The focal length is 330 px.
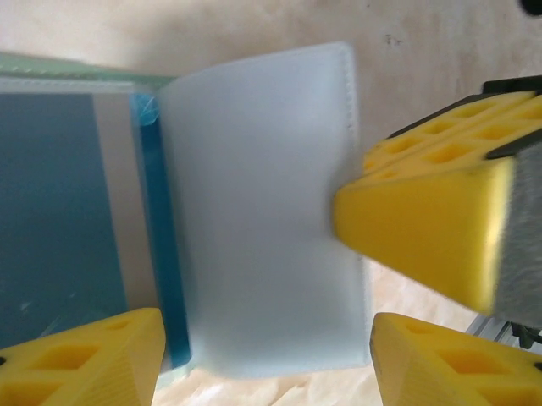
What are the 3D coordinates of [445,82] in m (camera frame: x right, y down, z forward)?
(0.116, -0.080, 0.213)

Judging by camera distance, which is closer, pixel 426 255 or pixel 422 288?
pixel 426 255

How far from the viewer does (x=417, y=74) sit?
0.196m

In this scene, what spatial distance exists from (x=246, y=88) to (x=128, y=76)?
1.74 inches

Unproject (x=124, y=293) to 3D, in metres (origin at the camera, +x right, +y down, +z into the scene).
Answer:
(-0.046, 0.029, 0.108)

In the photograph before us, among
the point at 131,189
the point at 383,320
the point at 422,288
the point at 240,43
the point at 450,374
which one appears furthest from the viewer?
the point at 422,288

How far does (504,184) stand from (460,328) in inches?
8.98

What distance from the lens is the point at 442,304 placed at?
0.227 m

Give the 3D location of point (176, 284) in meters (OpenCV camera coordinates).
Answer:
(-0.031, 0.028, 0.118)

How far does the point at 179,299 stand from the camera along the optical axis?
11.9 centimetres

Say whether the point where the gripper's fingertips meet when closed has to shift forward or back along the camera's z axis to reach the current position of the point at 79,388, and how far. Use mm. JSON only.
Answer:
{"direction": "back", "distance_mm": 38}

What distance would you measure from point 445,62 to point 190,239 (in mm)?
202

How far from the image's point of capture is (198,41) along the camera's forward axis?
118 mm

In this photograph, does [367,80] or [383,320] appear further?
[367,80]

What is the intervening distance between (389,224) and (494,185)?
0.075 ft

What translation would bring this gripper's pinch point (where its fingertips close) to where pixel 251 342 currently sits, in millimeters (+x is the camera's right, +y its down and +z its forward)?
(-5, 8, 10)

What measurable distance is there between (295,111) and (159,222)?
0.195ft

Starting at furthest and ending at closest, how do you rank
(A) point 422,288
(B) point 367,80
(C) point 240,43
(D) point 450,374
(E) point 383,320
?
(A) point 422,288 → (B) point 367,80 → (C) point 240,43 → (E) point 383,320 → (D) point 450,374

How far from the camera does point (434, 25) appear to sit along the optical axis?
202 mm

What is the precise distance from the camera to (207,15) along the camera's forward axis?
12.0 cm

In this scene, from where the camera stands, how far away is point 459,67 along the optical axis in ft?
0.730

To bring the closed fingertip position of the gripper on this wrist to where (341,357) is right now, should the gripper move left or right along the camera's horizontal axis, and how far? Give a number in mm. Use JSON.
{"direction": "right", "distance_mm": 23}

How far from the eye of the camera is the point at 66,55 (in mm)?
96

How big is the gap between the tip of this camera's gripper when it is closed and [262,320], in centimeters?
0.7

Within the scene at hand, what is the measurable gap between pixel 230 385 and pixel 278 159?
0.322 feet

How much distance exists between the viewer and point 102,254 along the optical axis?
0.104 meters
